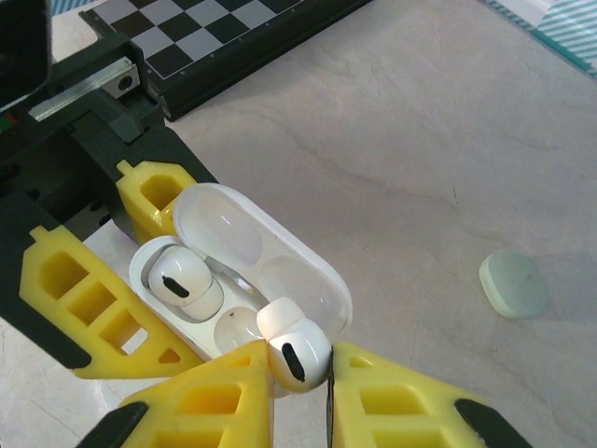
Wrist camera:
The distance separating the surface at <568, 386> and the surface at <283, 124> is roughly 14.2 in.
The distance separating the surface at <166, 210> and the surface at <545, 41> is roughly 23.0 in.
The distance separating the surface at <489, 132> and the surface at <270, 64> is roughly 10.6 in.
